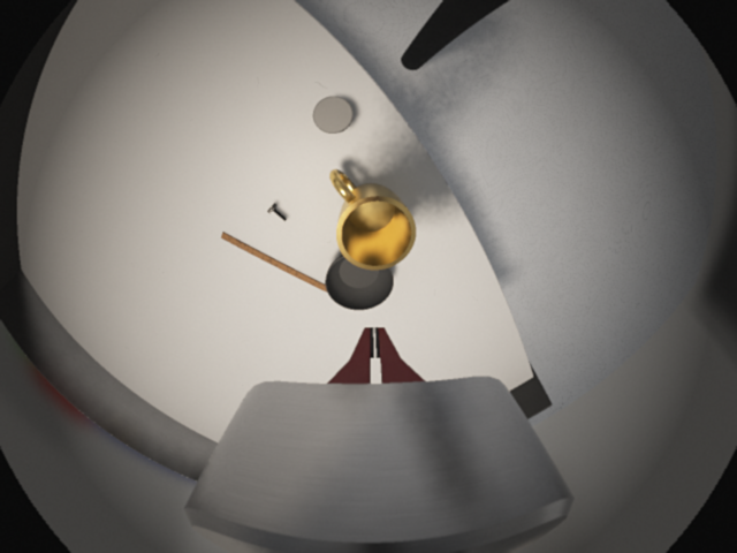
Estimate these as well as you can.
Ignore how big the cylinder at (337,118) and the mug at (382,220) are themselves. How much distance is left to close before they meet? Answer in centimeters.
3.8cm
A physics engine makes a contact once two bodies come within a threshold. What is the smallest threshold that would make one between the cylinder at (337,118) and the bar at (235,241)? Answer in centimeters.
18.0cm
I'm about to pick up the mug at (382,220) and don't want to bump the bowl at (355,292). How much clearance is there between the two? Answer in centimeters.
1.1cm
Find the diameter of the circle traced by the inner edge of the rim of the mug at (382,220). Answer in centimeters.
6.5cm
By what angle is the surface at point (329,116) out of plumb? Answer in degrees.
90 deg
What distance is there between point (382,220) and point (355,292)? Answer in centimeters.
11.3cm
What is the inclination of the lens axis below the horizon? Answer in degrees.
57 deg
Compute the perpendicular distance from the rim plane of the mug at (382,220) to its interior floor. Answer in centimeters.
7.8cm
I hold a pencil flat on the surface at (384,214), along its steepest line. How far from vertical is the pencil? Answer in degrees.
90 deg
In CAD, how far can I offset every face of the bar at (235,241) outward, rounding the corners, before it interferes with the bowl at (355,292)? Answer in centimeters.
1.4cm
